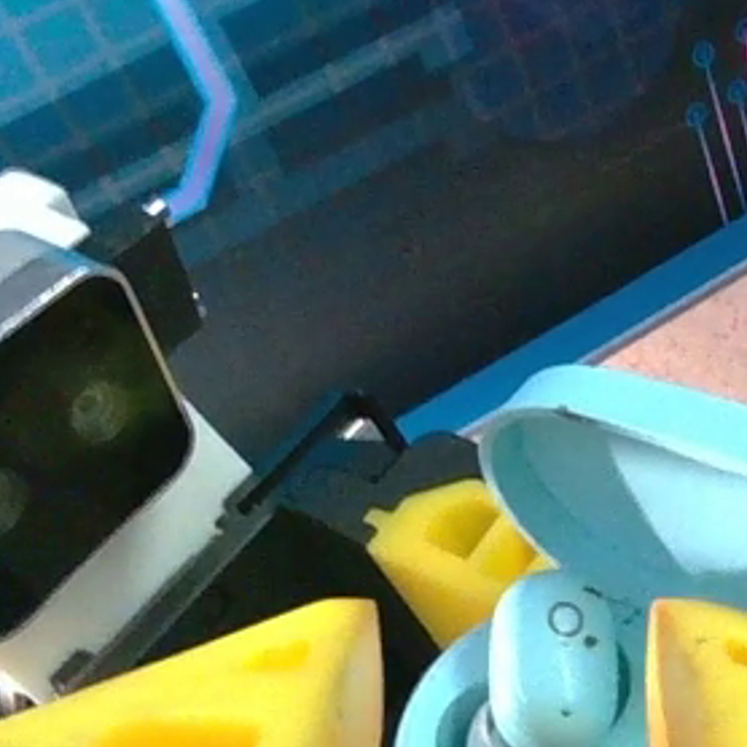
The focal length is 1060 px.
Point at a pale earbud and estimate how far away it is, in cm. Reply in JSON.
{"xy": [552, 710], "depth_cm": 11.7}
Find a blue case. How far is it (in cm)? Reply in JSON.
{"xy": [659, 487], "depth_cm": 12.3}
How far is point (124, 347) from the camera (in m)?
0.143
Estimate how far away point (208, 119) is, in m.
0.616
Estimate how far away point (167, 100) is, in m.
0.603
